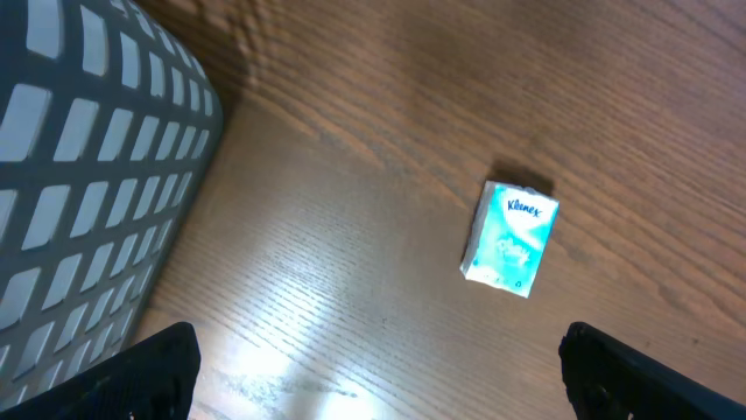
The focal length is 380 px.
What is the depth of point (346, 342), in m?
0.318
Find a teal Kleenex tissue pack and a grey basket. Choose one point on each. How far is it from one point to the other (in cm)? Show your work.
Teal Kleenex tissue pack: at (516, 211), depth ≈ 27.2 cm
Grey basket: at (112, 114), depth ≈ 15.4 cm
Difference across the image ≈ 21.3 cm
Depth difference = 27.2 - 15.4 = 11.8 cm
Total distance = √(difference across the image² + depth difference²) = √(21.3² + 11.8²) = 24.4 cm
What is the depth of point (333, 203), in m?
0.306
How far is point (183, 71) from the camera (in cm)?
20.9
